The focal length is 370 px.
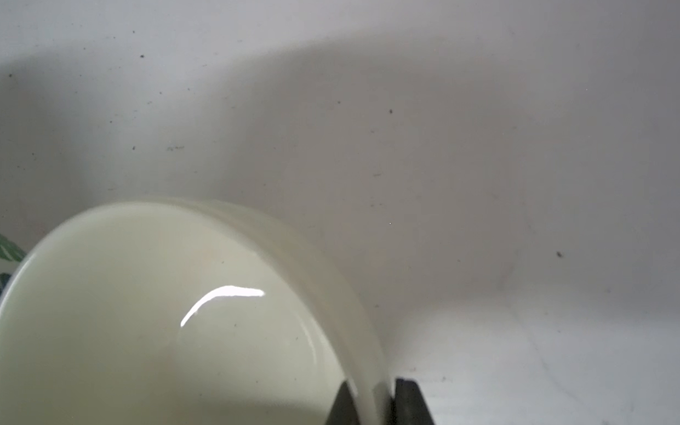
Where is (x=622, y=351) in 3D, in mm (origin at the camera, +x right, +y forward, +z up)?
(93, 115, -42)

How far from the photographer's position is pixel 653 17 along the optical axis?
0.343 ft

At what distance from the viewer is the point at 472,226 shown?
0.13 metres

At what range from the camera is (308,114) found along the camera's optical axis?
14.3cm

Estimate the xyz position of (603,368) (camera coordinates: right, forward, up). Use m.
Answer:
(0.087, 0.117, -0.048)

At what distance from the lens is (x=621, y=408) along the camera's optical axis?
0.12m

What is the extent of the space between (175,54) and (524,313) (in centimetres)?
16.8

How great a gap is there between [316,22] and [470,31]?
2.28 inches

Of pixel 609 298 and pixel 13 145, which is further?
pixel 13 145

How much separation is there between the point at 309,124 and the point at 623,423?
14.4cm

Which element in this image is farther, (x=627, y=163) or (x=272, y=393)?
(x=272, y=393)

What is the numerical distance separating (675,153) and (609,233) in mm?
30

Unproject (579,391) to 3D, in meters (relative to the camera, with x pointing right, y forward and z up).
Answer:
(0.081, 0.120, -0.056)

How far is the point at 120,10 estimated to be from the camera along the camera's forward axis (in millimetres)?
167

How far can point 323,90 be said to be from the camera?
14.0cm

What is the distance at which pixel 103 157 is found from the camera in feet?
0.57

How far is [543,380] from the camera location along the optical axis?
12.4cm

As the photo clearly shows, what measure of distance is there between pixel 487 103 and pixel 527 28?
0.03 metres

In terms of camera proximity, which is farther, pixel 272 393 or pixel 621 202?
pixel 272 393

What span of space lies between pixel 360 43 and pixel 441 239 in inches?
2.91

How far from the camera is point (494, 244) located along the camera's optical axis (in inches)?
4.93
